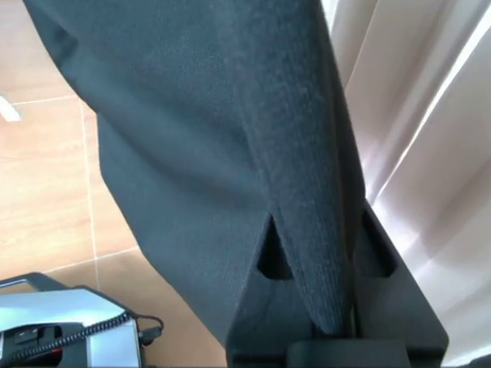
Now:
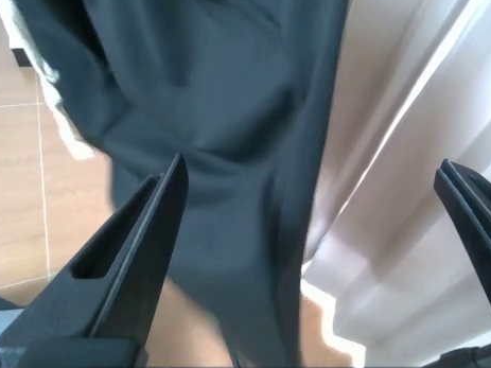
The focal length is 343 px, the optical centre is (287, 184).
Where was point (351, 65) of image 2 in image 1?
[390, 32]
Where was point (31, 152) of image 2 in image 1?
[75, 141]
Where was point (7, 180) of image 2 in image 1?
[56, 169]
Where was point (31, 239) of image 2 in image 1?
[78, 224]
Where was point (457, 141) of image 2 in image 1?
out of view
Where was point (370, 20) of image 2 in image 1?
out of view
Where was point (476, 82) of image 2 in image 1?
out of view
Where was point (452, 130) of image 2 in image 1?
out of view
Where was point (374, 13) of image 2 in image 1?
out of view
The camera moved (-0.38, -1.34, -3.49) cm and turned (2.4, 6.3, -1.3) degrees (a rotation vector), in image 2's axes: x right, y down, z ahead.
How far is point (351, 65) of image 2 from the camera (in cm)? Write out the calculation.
Match in image 1: (390, 32)
Lens distortion: small
Without the rotation = (390, 32) rotated by (-2.4, -6.3, 1.3) degrees = (352, 54)
Disparity in y = 54 - 65 = -11 px
Pixels from centre = 54 - 184 = -130 px
Depth = (focal length × move down - pixels from centre × move ahead) / disparity = (343 × (-1.34) - (-130) × (-3.49)) / (-11) = (-459.62 - 453.7) / (-11) = -913.32 / (-11) = 83.0 cm
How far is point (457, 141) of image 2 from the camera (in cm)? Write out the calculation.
Match in image 1: out of view, so can't triangulate
Estimated depth ≈ 64.5 cm
